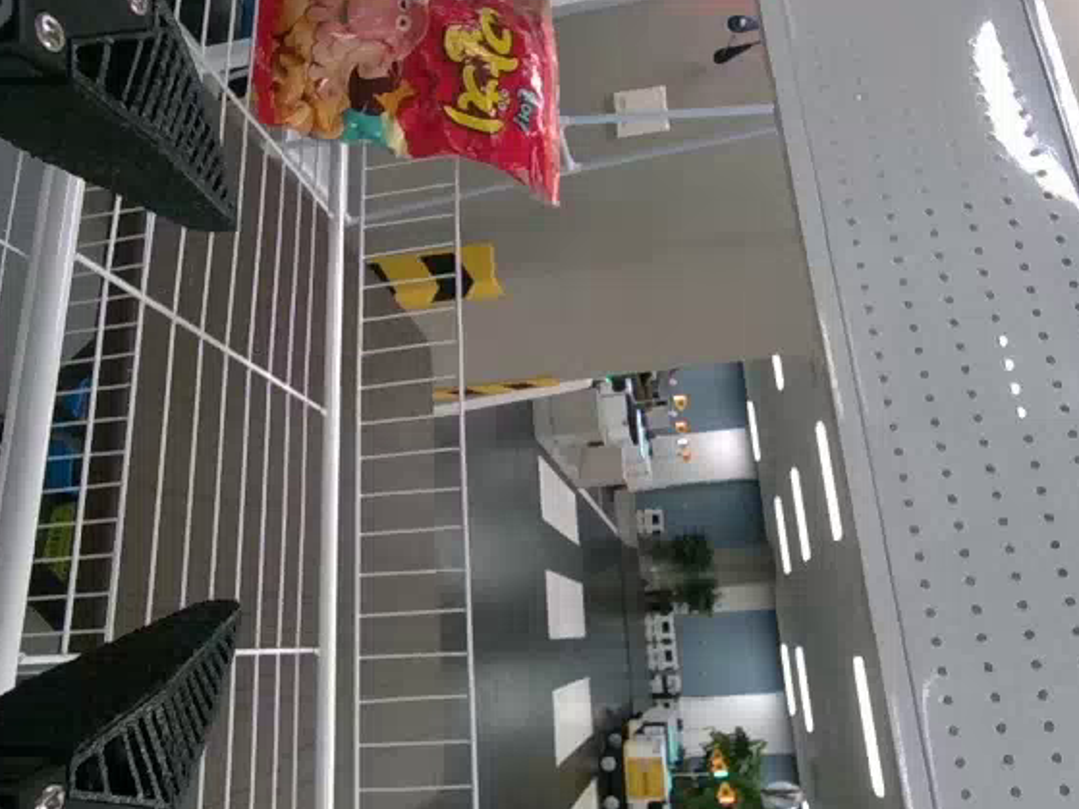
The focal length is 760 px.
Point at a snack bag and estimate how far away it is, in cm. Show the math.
Pixel: (367, 51)
Edge pixels: (257, 25), (556, 102)
Apparent size = √((556 − 257)² + (102 − 25)²) = 309 px
Actual size ≈ 21.3 cm
Depth = focal length × actual size ÷ apparent size = 760 × 21.3 ÷ 309 = 52.4 cm
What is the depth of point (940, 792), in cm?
41.4
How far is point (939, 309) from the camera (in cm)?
48.8
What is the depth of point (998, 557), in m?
0.44
